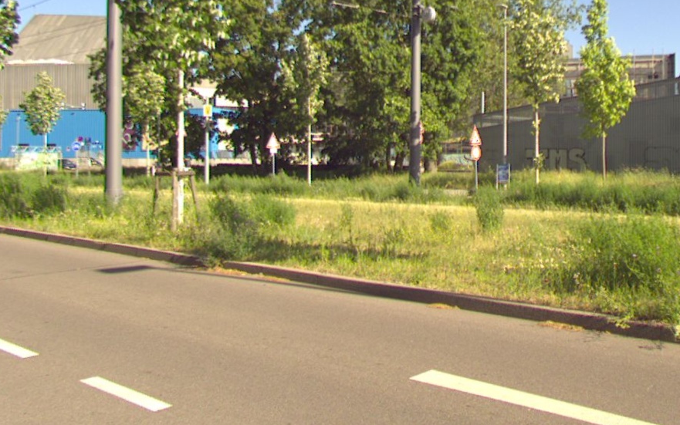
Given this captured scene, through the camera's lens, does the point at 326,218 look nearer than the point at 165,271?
No

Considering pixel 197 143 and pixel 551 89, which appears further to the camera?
pixel 197 143

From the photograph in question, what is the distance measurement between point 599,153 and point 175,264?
117 feet

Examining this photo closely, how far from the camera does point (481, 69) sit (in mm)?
55362

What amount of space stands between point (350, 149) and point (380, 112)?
34.3 feet

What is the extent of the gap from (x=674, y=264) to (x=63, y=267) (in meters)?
7.95

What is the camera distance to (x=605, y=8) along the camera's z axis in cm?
3416

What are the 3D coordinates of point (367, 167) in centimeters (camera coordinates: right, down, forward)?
(178, -273, 4780)

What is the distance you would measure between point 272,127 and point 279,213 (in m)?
44.6

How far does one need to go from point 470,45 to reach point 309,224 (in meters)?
33.7

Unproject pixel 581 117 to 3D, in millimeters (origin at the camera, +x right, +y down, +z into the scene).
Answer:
(11456, -4339, 35189)

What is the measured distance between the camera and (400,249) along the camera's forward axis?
36.6ft

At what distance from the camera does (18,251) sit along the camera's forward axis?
12.8 m

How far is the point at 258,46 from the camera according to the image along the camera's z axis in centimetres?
5597

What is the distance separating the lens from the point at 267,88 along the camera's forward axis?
5579 centimetres

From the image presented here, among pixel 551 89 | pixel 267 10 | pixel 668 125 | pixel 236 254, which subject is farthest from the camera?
pixel 267 10

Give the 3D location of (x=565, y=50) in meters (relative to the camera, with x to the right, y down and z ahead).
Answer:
(6.21, -4.32, 20.35)

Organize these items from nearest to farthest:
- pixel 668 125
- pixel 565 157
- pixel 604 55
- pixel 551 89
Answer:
1. pixel 551 89
2. pixel 604 55
3. pixel 668 125
4. pixel 565 157

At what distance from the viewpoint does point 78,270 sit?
10652mm

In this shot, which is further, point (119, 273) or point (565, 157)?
point (565, 157)

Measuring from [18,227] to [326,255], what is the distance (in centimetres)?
824

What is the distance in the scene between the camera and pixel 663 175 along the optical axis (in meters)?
38.9

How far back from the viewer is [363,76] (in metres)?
49.3
